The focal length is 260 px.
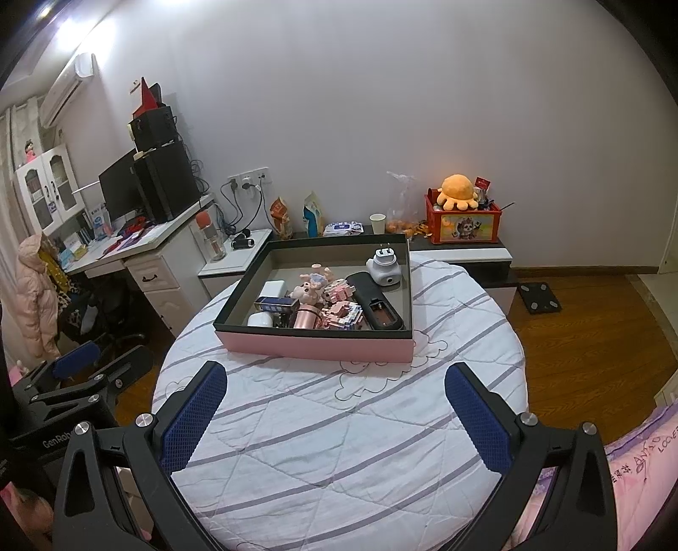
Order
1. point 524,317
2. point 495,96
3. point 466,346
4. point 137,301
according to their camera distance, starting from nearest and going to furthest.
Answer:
point 466,346
point 495,96
point 524,317
point 137,301

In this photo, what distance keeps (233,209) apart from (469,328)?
137.8cm

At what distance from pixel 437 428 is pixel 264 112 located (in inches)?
52.97

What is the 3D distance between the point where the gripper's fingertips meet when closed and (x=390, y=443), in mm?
179

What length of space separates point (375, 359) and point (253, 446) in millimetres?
189

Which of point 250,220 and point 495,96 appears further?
point 250,220

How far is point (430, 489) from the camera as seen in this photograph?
19.0 cm

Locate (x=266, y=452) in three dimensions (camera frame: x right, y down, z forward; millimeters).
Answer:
(-78, 186, 252)

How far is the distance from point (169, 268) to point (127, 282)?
1005 mm

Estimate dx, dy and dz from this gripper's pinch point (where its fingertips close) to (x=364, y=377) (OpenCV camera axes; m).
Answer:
(0.037, 0.074, 0.188)

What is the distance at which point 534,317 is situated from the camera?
1.129m

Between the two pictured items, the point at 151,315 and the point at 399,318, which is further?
the point at 151,315

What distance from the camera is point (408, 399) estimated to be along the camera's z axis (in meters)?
0.280

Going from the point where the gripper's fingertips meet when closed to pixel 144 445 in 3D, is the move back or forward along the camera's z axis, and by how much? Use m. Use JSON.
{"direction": "back", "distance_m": 0.078}

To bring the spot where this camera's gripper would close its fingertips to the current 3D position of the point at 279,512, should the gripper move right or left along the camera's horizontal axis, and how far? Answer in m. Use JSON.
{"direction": "left", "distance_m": 0.057}

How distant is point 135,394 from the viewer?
1202mm

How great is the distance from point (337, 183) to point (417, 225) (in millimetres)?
439

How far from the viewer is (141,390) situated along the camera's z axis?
4.004 ft

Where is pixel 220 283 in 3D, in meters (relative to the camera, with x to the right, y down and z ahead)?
(-0.563, -0.036, 1.214)

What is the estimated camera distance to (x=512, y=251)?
50.11 inches

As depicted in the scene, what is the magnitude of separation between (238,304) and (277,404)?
0.633ft

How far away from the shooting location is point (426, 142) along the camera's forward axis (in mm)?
1010

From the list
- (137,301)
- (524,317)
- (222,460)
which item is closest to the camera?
(222,460)

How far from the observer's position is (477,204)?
971 mm

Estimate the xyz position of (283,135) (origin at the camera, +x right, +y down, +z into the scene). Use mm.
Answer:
(-243, -745, 1086)

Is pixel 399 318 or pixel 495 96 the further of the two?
pixel 495 96

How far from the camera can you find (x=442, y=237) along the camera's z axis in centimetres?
107.4
